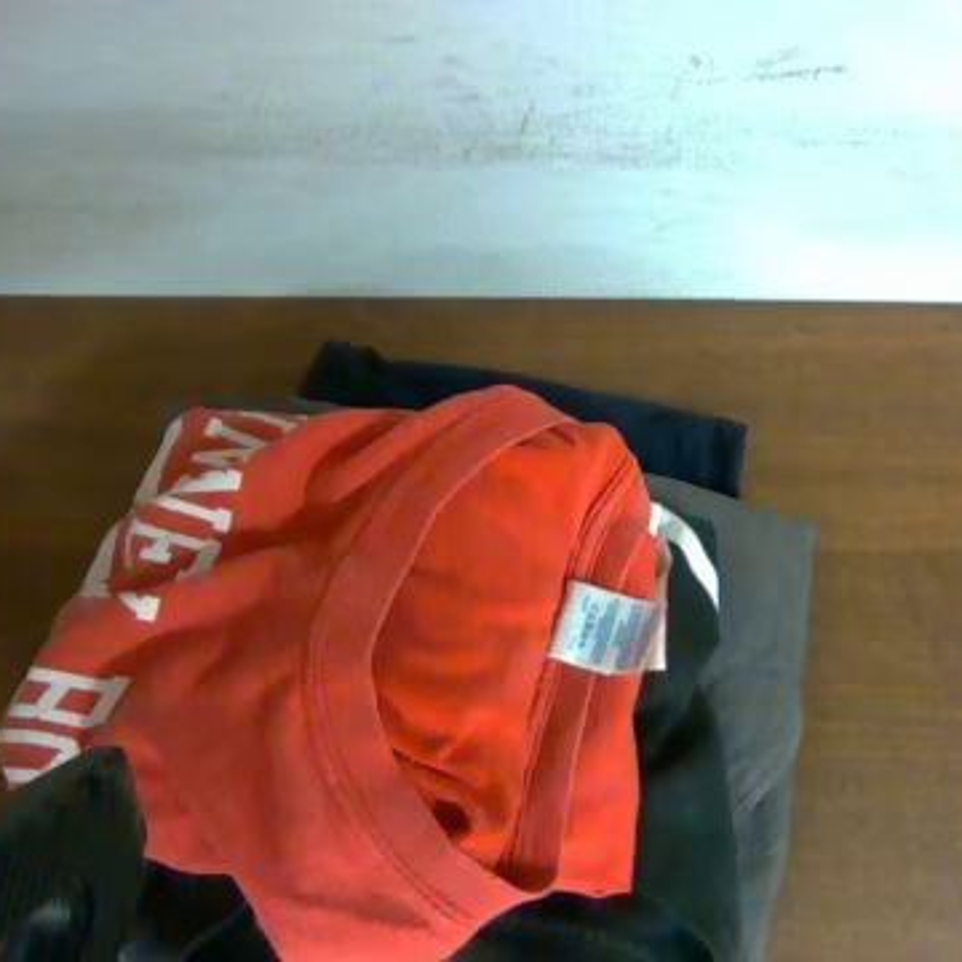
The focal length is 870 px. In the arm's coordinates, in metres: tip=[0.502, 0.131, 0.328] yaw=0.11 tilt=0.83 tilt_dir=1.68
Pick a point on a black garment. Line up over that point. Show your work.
Black garment: at (690, 444)
Going straight down, the gripper lands at: (558, 811)
Error right in the image ≈ 0.066 m
Error up in the image ≈ 0.181 m
Image right, in the arm's axes = (cos(yaw), sin(yaw)) = (cos(0.11), sin(0.11)) = (0.994, 0.110)
Image up, in the arm's axes = (-sin(yaw), cos(yaw)) = (-0.110, 0.994)
Move = error right × image right + error up × image up = 0.066 × (0.994, 0.110) + 0.181 × (-0.110, 0.994) = (0.046, 0.187) m
Goal = tip + move = (0.502, 0.131) + (0.046, 0.187) = (0.548, 0.318) m
Distance to move = √(0.046² + 0.187²) = 0.193 m
Lined up before moving (within 0.02 m)? 0.193 ≥ 0.02, so no
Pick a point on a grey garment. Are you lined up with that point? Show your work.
Grey garment: at (752, 680)
Going straight down, the gripper lands at: (558, 811)
Error right in the image ≈ 0.081 m
Error up in the image ≈ 0.053 m
Image right, in the arm's axes = (cos(yaw), sin(yaw)) = (cos(0.11), sin(0.11)) = (0.994, 0.110)
Image up, in the arm's axes = (-sin(yaw), cos(yaw)) = (-0.110, 0.994)
Move = error right × image right + error up × image up = 0.081 × (0.994, 0.110) + 0.053 × (-0.110, 0.994) = (0.075, 0.062) m
Goal = tip + move = (0.502, 0.131) + (0.075, 0.062) = (0.577, 0.193) m
Distance to move = √(0.075² + 0.062²) = 0.097 m
Lined up (within 0.02 m)? 0.097 ≥ 0.02, so no
